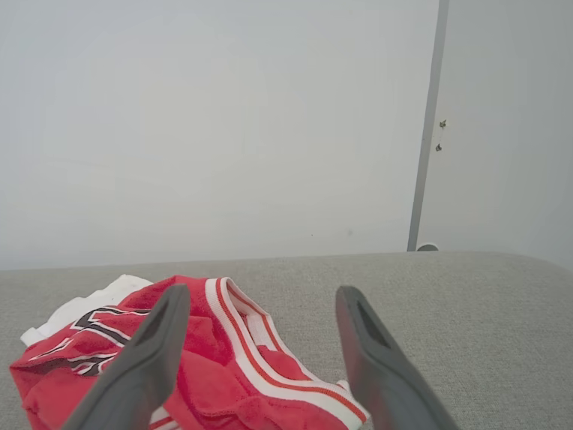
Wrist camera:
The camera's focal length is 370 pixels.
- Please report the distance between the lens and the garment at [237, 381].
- Approx. 19.2 cm
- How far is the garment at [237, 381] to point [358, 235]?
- Approx. 46.9 cm
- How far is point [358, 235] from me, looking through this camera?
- Approx. 63.3 cm
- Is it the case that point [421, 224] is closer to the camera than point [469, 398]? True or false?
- False
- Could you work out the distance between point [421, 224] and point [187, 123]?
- Approx. 43.2 cm
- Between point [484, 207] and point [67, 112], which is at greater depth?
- Point [484, 207]
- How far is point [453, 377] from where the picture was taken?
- Approx. 25.7 cm
